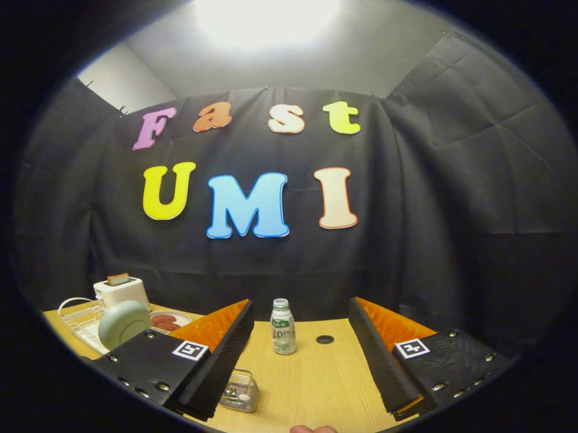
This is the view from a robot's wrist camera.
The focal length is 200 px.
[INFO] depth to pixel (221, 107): 88.8 cm
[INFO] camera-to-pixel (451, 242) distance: 49.8 cm
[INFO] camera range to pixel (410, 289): 62.0 cm
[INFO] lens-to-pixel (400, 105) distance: 73.6 cm
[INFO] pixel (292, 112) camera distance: 88.9 cm
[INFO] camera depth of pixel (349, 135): 86.5 cm
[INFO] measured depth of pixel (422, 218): 62.9 cm
